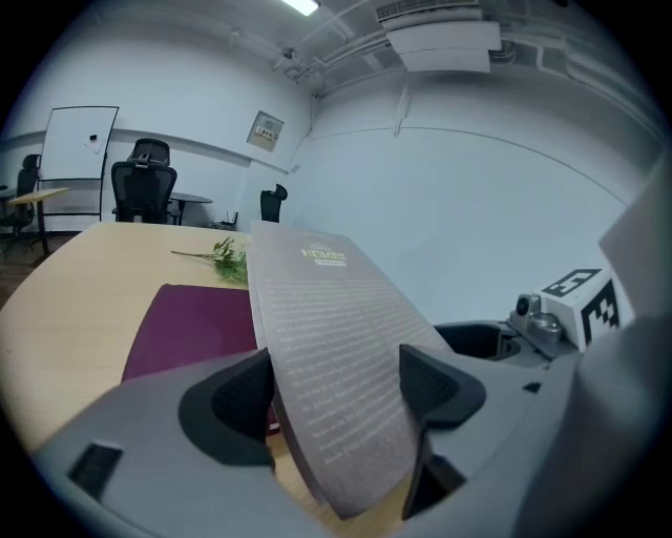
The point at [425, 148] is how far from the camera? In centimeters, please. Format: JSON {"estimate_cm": 111.3}
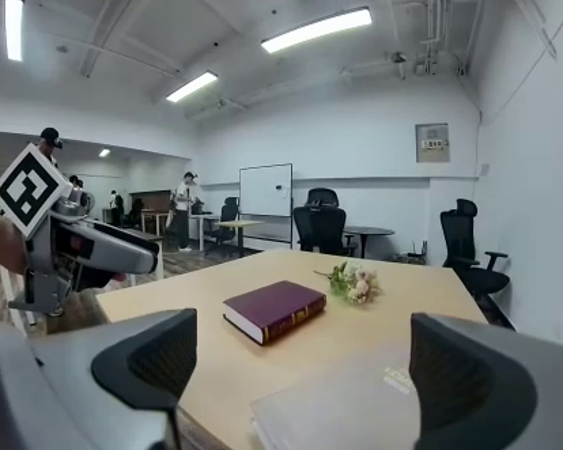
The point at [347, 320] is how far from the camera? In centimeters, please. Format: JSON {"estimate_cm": 47.1}
